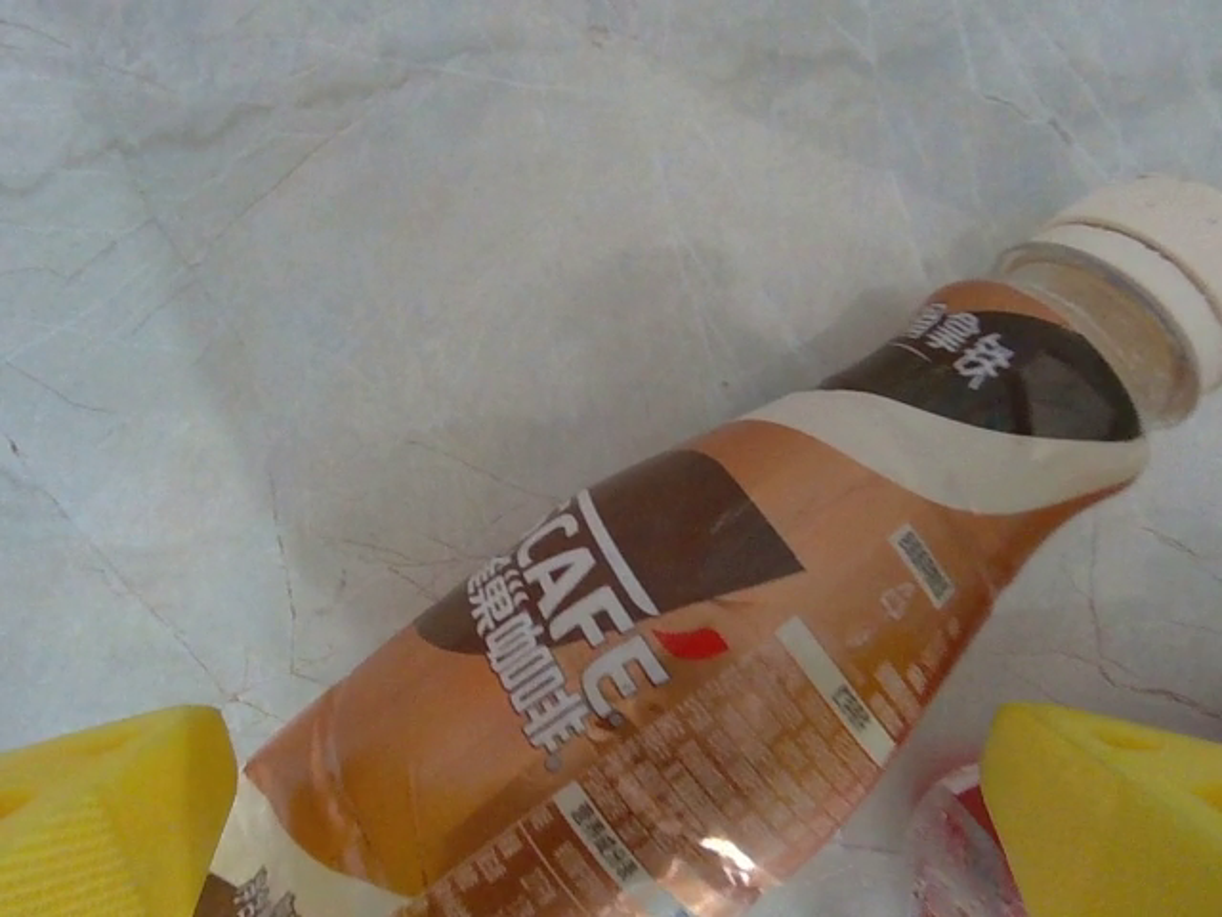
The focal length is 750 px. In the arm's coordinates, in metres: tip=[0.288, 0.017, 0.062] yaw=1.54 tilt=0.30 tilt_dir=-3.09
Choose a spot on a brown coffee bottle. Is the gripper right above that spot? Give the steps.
Brown coffee bottle: pixel (669, 669)
Spot straight below the gripper: (606, 744)
Error right in the image ≈ 0.007 m
Error up in the image ≈ 0.013 m
Image right, in the arm's axes = (cos(yaw), sin(yaw)) = (cos(1.54), sin(1.54)) = (0.031, 1.000)
Image up, in the arm's axes = (-sin(yaw), cos(yaw)) = (-1.000, 0.031)
Move = error right × image right + error up × image up = 0.007 × (0.031, 1.000) + 0.013 × (-1.000, 0.031) = (-0.013, 0.007) m
Target = tip + move = (0.288, 0.017) + (-0.013, 0.007) = (0.275, 0.024) m
Length of the move = √((-0.013)² + 0.007²) = 0.015 m
Lined up (within 0.02 m)? 0.015 < 0.02, so yes
